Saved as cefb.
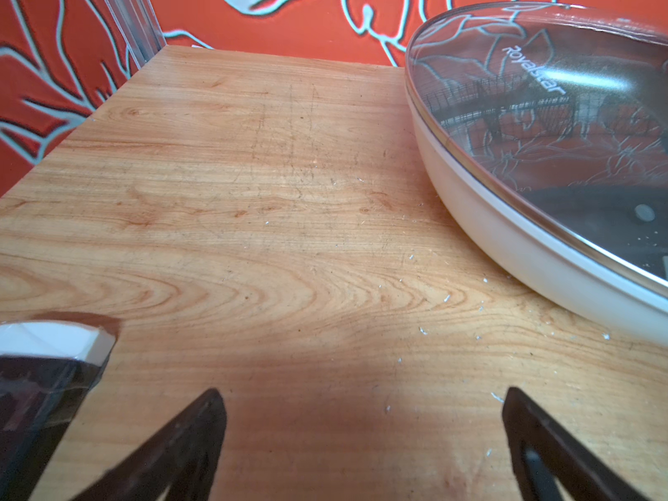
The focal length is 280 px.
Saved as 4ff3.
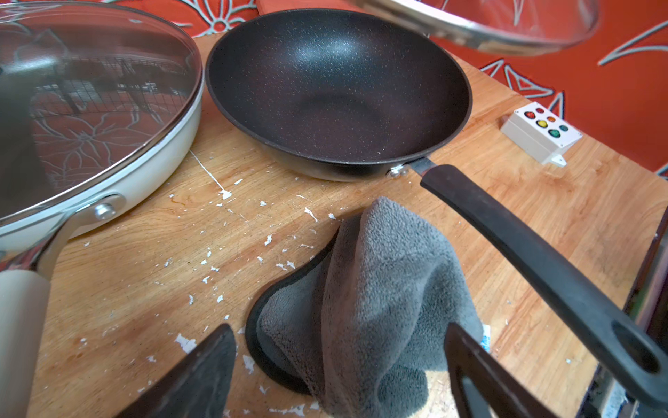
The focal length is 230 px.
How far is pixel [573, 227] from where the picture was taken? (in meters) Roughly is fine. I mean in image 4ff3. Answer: 0.29
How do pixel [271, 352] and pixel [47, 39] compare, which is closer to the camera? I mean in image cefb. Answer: pixel [271, 352]
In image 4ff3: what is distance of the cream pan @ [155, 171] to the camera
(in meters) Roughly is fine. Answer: 0.20
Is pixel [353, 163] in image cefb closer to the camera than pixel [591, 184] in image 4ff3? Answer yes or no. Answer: yes
